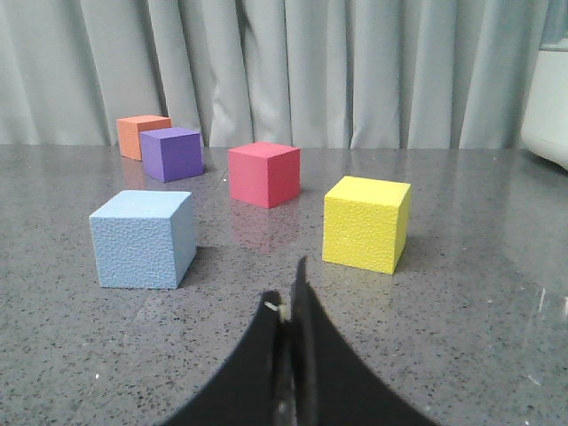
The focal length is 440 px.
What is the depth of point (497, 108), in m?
0.73
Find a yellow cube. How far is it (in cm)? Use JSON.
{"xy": [366, 224], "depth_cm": 34.7}
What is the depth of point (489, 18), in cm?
67.2
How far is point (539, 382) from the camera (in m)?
0.24
